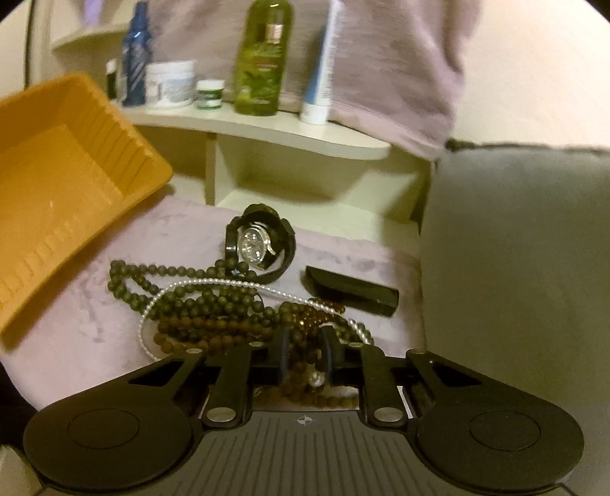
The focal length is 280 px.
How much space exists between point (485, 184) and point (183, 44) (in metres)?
0.37

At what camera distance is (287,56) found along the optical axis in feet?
0.82

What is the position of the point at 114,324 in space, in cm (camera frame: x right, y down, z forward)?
(-13.4, 4.2, 16.8)

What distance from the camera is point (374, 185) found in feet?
1.10

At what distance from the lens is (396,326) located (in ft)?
0.69

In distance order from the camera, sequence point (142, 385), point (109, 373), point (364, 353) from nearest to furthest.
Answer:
point (142, 385) → point (364, 353) → point (109, 373)

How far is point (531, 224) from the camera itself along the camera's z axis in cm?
12.4

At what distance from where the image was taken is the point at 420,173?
12.18 inches

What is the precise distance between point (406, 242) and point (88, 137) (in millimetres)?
405

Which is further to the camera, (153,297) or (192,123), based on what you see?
(192,123)

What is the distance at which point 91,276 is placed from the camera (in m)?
0.19

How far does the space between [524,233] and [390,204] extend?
0.23m

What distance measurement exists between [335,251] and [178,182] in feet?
0.75

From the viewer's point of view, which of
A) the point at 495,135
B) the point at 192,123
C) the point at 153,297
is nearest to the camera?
the point at 153,297

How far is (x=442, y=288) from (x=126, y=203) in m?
0.28

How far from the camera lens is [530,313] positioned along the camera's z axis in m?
0.11

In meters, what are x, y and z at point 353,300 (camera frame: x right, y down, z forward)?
(0.038, 0.028, 0.217)

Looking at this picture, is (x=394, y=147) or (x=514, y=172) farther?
(x=394, y=147)

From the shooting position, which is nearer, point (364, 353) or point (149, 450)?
point (149, 450)

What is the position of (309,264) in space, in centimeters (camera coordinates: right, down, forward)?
(0.5, 0.0, 25.1)

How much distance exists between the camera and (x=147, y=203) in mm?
281

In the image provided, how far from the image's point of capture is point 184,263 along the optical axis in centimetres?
22.6

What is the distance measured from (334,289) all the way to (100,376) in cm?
17.8
